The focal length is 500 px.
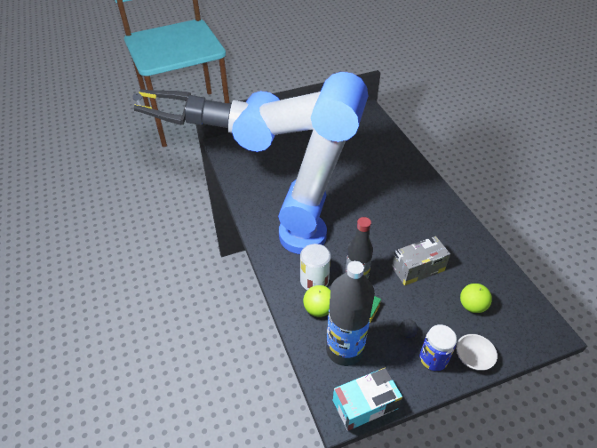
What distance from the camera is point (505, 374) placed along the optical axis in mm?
1130

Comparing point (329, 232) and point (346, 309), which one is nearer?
point (346, 309)

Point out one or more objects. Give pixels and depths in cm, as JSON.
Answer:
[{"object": "can", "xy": [314, 266], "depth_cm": 120.1}, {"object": "jar", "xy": [438, 348], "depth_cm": 106.5}, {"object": "bowl", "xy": [476, 352], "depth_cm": 116.2}, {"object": "bottle", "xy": [349, 316], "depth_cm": 98.8}]

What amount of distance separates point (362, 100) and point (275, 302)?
53.8 centimetres

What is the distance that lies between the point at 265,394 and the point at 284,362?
0.140 metres

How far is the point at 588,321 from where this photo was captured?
1962mm

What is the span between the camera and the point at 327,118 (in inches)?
40.51

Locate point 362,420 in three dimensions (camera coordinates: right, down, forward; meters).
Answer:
(0.131, 0.406, 1.036)

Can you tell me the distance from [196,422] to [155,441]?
0.476 feet

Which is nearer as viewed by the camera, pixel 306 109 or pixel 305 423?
pixel 306 109

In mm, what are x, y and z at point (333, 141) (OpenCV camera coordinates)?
(76, -180, 1092)

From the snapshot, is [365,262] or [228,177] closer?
[365,262]

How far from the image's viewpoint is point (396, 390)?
3.410 feet

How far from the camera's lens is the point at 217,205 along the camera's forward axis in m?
1.952

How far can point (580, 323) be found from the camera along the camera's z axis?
1956 millimetres

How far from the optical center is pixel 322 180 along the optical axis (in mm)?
1190

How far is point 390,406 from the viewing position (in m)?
1.044

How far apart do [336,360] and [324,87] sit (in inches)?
23.79
